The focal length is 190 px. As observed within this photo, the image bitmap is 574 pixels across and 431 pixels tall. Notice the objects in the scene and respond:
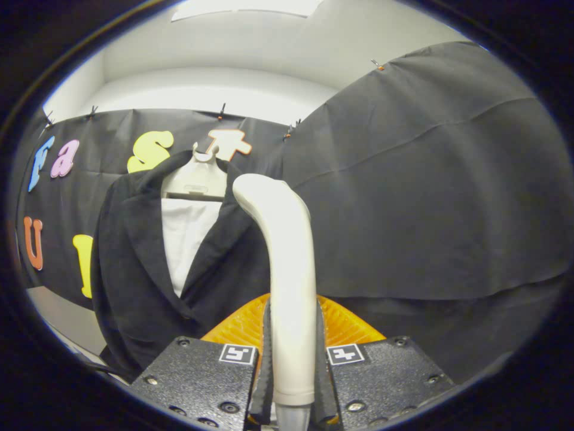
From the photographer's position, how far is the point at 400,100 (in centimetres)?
28.8

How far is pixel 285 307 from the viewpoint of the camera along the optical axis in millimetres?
96

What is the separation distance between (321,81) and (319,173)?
4.303 ft

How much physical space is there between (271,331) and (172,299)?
20.7 cm

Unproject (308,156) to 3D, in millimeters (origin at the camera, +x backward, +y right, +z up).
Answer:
(-586, 66, 216)

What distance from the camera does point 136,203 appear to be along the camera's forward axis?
23.2 cm

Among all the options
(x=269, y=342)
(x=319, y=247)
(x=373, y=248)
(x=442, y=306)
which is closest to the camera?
(x=269, y=342)

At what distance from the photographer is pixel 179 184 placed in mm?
301

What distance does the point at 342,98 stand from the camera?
0.460m

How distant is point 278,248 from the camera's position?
11.8cm

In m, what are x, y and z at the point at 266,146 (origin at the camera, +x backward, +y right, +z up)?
(-0.787, -0.090, 0.341)

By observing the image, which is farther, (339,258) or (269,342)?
(339,258)

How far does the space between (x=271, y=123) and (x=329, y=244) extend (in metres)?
0.701

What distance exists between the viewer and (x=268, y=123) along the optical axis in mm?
796

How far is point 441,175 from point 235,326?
34.9 cm

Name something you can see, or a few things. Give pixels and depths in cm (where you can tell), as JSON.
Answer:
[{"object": "cream garment steamer", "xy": [285, 251], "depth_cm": 11.6}, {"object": "black jacket", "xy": [139, 269], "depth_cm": 20.6}, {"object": "white shirt", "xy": [185, 236], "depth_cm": 26.9}, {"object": "dark cable", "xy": [100, 367]}, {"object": "pale hanger", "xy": [195, 176]}]

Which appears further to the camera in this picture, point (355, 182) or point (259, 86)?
point (259, 86)

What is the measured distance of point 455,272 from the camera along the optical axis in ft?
0.640
